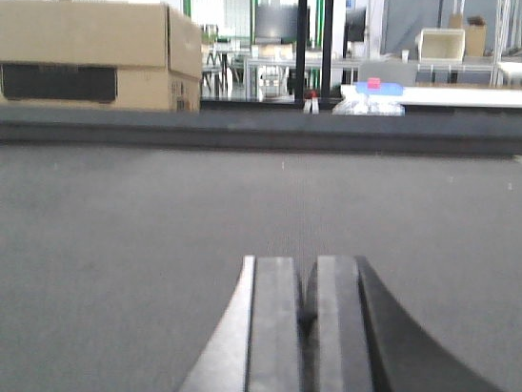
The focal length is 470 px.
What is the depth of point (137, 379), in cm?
34.1
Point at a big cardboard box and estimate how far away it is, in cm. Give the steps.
Position in the image: (105, 54)
Edges: (97, 105), (102, 3)
Span in pixels = sqrt((102 - 97)**2 + (105 - 3)**2) = 102 px
Real span ~ 20.2 cm
Depth = focal length * real span / span in pixels = 470 * 20.2 / 102 = 93.1 cm
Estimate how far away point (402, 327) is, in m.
0.089
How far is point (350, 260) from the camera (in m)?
0.112
